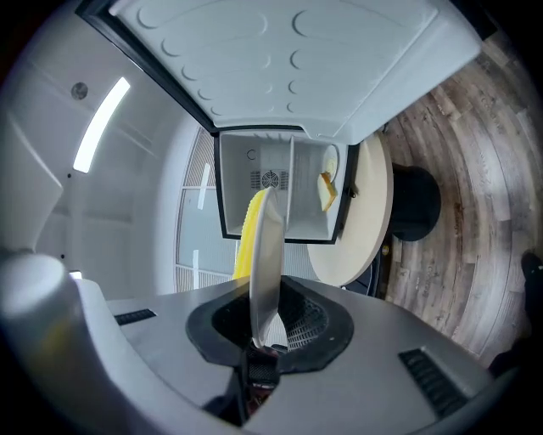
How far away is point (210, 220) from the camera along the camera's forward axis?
152.4cm

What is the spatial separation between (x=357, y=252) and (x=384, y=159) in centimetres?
27.5

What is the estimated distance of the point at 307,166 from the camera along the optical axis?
537mm

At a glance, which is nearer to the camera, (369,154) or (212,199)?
(369,154)

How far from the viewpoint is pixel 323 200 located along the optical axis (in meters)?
0.47

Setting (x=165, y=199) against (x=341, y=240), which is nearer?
(x=341, y=240)

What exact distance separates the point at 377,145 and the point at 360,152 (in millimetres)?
82

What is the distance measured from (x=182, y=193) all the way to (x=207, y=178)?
16.81 inches

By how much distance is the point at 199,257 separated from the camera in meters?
1.49

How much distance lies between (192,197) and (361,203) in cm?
185.4

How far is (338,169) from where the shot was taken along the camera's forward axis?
38.5cm

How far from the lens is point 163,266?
1490mm

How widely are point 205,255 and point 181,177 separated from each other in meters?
1.18

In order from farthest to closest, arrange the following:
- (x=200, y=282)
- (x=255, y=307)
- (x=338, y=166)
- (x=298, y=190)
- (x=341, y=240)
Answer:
1. (x=200, y=282)
2. (x=298, y=190)
3. (x=341, y=240)
4. (x=338, y=166)
5. (x=255, y=307)

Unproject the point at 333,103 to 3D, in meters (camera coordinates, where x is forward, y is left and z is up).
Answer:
(0.195, -0.124, 0.226)

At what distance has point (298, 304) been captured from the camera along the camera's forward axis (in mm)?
80

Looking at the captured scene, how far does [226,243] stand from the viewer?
4.856 feet

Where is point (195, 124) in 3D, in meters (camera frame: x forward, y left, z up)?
(1.719, 1.308, 1.543)

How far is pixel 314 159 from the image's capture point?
0.52m

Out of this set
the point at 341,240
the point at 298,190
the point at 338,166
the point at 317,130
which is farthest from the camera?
the point at 298,190

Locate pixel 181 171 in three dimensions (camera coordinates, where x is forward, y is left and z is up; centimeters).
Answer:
(163.2, 135.4, 65.8)

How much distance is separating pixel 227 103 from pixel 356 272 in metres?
0.56

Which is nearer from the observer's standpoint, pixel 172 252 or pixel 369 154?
pixel 369 154
